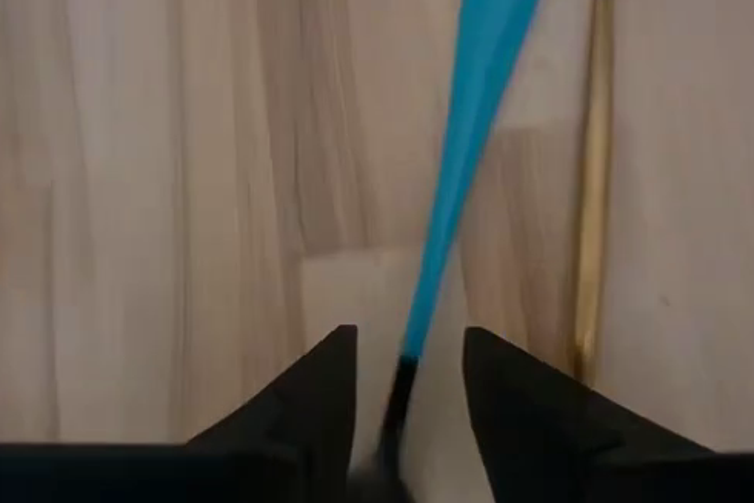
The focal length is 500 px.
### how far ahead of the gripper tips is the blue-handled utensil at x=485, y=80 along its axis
4.0 centimetres

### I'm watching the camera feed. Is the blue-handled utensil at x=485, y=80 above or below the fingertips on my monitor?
Above

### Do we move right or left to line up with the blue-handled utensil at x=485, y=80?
Right

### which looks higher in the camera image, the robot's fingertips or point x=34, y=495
The robot's fingertips

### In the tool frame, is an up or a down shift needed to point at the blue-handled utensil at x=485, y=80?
Up

